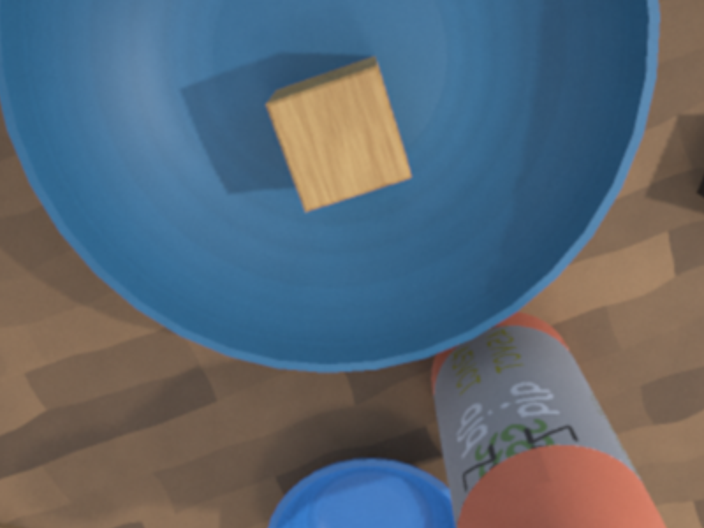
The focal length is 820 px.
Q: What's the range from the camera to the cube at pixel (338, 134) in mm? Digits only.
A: 258
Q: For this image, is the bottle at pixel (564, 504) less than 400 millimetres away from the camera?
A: yes
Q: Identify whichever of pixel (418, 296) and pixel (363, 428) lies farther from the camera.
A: pixel (363, 428)
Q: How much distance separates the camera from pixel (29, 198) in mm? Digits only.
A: 308
